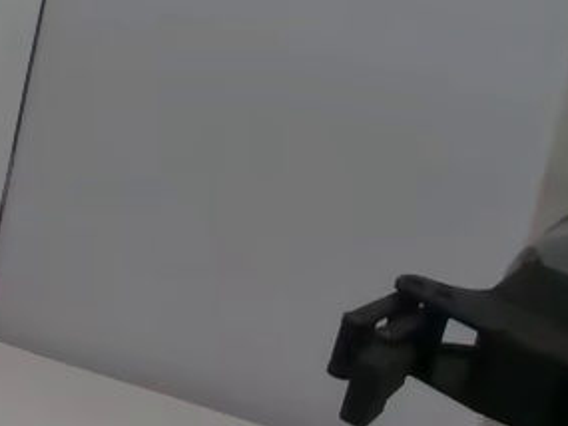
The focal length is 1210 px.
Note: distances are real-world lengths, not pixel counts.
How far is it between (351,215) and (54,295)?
237 mm

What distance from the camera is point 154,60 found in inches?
36.00

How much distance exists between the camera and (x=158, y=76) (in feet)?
3.00

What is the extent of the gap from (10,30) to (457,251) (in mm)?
363

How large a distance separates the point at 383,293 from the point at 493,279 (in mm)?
77

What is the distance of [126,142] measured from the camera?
3.019ft

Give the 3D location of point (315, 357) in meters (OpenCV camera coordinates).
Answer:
(0.023, 0.106, 0.909)

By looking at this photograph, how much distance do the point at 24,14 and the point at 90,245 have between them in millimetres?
184

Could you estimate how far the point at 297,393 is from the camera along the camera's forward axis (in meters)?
0.91

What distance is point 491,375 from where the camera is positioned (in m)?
0.50

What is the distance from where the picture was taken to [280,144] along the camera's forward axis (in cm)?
90.4

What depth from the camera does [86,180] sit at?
92.6 cm

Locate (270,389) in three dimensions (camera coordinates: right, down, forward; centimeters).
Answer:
(-1.1, 13.1, 91.5)

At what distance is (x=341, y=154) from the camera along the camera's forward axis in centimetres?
89.9

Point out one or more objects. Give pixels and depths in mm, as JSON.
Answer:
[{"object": "white panelled wall", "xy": [321, 22], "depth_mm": 896}]
